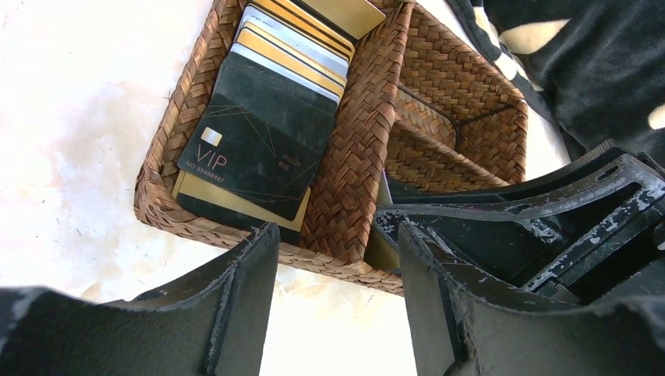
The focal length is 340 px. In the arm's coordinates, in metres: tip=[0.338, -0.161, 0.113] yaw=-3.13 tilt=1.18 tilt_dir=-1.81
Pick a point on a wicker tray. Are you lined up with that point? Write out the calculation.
Wicker tray: at (328, 254)
Where the gripper would land, going straight down: (262, 245)
Gap right in the image ≈ 0.020 m
Gap up in the image ≈ -0.007 m
Image right, in the arm's axes = (cos(yaw), sin(yaw)) = (cos(-3.13), sin(-3.13)) = (-1.000, -0.012)
Image up, in the arm's axes = (-sin(yaw), cos(yaw)) = (0.012, -1.000)
Move = gap right × image right + gap up × image up = 0.020 × (-1.000, -0.012) + (-0.007) × (0.012, -1.000) = (-0.020, 0.007) m
Target = tip + move = (0.338, -0.161) + (-0.020, 0.007) = (0.318, -0.154) m
Distance to move = √((-0.020)² + 0.007²) = 0.021 m
Lined up (within 0.02 m)? 0.021 ≥ 0.02, so no
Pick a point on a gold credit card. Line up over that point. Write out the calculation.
Gold credit card: at (354, 15)
Where the gripper would land, going straight down: (262, 245)
Gap right in the image ≈ 0.041 m
Gap up in the image ≈ 0.166 m
Image right, in the arm's axes = (cos(yaw), sin(yaw)) = (cos(-3.13), sin(-3.13)) = (-1.000, -0.012)
Image up, in the arm's axes = (-sin(yaw), cos(yaw)) = (0.012, -1.000)
Move = gap right × image right + gap up × image up = 0.041 × (-1.000, -0.012) + 0.166 × (0.012, -1.000) = (-0.039, -0.166) m
Target = tip + move = (0.338, -0.161) + (-0.039, -0.166) = (0.299, -0.327) m
Distance to move = √((-0.039)² + (-0.166)²) = 0.171 m
Lined up already (within 0.02 m)? 0.171 ≥ 0.02, so no
